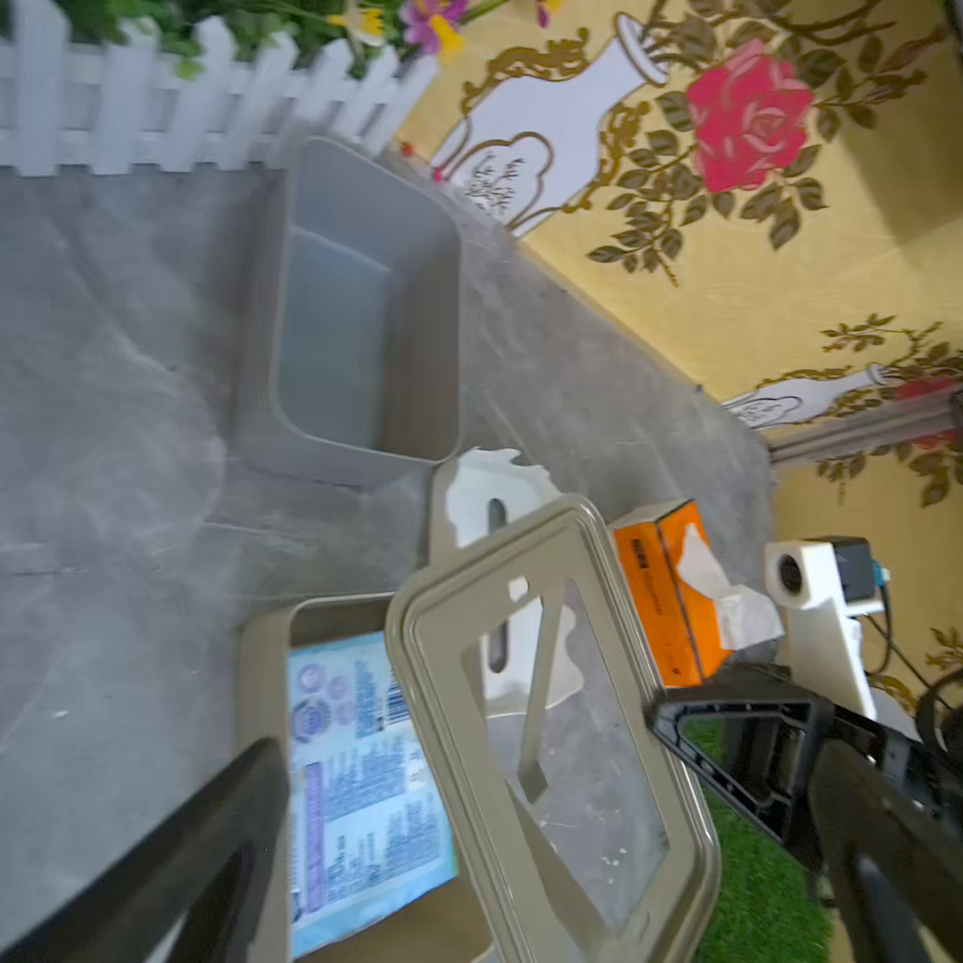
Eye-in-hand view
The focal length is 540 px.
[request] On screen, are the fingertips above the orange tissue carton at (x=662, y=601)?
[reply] no
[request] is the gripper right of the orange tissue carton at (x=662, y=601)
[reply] no
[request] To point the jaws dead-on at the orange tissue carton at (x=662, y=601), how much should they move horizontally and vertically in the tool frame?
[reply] right 11.5 centimeters; down 24.5 centimeters
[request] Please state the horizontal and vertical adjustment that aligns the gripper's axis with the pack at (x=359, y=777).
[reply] left 10.0 centimeters; down 18.8 centimeters
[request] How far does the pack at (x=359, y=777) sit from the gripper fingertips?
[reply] approximately 24.9 centimeters
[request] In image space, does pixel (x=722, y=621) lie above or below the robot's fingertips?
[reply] above
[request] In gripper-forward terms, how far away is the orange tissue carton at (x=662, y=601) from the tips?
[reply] approximately 33.6 centimeters
